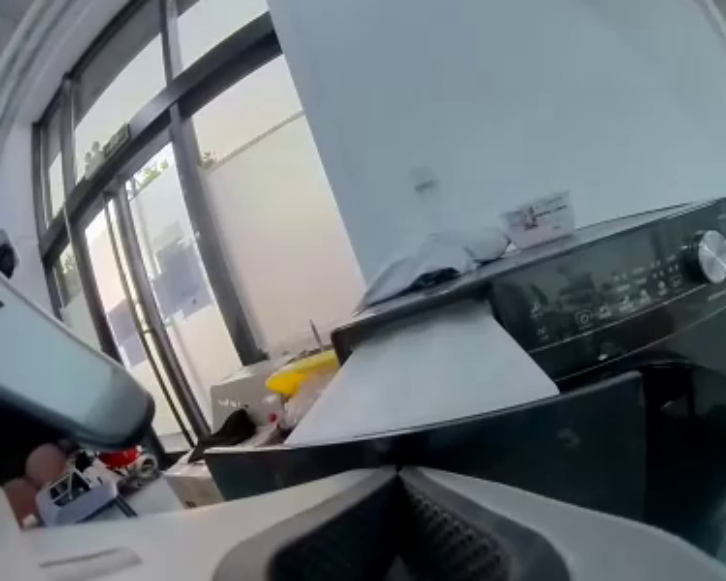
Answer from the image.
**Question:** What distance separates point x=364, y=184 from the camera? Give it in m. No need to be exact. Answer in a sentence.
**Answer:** The camera sees point x=364, y=184 at a depth of 1.2 m.

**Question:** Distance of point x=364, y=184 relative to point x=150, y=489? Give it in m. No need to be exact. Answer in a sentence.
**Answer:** The distance from point x=150, y=489 to point x=364, y=184 is 2.8 m.

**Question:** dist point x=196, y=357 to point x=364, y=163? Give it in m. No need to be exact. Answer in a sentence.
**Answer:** distance from point x=196, y=357 to point x=364, y=163 is roughly 1.7 m

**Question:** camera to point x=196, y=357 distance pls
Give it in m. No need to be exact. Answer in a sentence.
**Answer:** Judging by eye, point x=196, y=357 is 1.9 m from the camera.

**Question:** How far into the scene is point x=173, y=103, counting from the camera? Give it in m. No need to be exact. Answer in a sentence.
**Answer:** The camera sees point x=173, y=103 at a depth of 1.7 m.

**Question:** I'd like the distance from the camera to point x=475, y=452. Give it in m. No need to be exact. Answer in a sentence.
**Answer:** In camera coordinates, point x=475, y=452 has a depth of 0.1 m.

